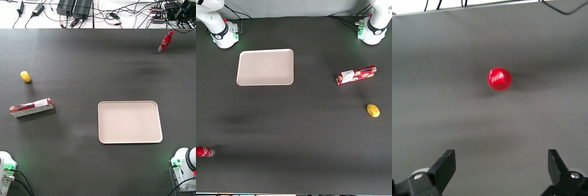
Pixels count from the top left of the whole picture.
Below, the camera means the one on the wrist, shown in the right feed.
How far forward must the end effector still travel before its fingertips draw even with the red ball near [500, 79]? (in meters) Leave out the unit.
0.145

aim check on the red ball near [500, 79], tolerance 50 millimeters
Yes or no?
No.

